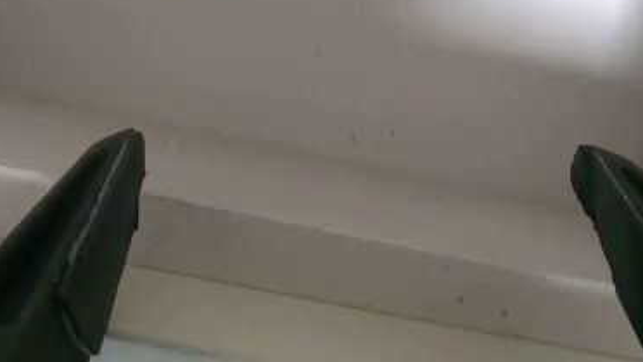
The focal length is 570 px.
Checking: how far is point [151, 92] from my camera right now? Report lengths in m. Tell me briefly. I'd say 0.265 meters.
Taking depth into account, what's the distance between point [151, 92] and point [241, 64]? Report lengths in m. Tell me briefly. Around 0.044 meters.
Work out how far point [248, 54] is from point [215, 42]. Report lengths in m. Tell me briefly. About 0.016 meters, straight-line.
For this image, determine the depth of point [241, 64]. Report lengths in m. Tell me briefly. The camera is 0.265 meters from point [241, 64].
